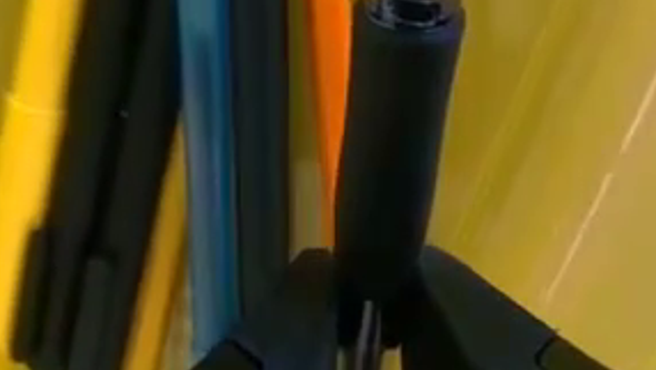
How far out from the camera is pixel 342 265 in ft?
0.30

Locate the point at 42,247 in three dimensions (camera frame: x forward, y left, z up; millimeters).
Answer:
(146, 57, -12)

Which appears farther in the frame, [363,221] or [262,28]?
[262,28]

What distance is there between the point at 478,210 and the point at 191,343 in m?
0.06

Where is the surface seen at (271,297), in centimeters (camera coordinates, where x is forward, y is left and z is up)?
(8.5, 0.7, -1.3)

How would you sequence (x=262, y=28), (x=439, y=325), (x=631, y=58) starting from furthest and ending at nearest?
(x=631, y=58)
(x=262, y=28)
(x=439, y=325)

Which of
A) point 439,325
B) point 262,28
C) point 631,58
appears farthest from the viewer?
point 631,58

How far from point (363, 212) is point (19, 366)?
0.11 meters

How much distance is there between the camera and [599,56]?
5.66 inches

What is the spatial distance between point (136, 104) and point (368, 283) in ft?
0.21

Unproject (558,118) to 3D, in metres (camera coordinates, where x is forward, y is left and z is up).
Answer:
(0.148, -0.045, 0.013)

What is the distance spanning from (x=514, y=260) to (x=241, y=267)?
59 millimetres

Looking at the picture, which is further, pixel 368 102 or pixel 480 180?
pixel 480 180

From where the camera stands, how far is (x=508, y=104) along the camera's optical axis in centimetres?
14.7

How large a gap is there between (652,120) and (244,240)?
0.274 ft

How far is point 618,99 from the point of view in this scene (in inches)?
5.78

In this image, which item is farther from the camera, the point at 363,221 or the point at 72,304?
the point at 72,304

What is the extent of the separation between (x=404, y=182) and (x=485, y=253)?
78 millimetres

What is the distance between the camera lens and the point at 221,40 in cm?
12.4

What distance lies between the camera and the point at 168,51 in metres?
0.13

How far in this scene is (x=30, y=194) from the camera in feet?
0.46

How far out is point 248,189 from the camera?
134 mm

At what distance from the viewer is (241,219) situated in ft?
0.45
